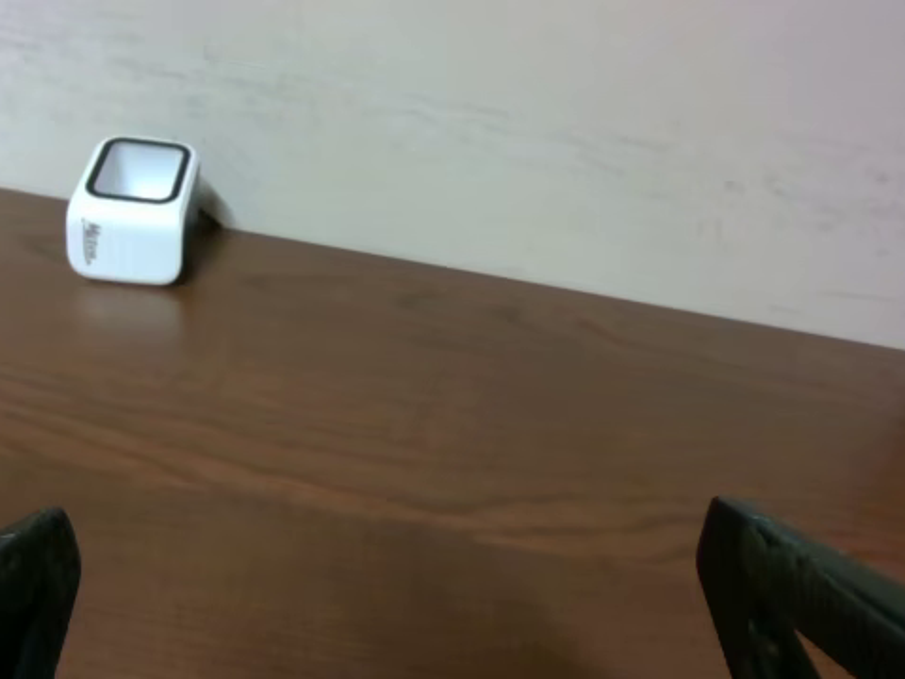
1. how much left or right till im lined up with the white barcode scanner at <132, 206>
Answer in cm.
left 18.9 centimetres
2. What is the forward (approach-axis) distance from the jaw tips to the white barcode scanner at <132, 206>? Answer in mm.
383 millimetres
